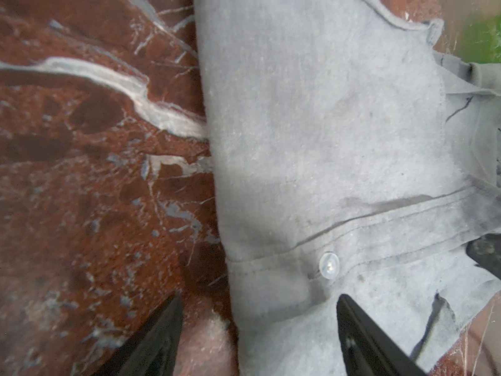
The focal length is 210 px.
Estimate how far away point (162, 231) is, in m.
0.094
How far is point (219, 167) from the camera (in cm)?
9.3
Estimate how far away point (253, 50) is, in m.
0.091
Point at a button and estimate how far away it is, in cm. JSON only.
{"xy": [329, 265], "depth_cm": 10.4}
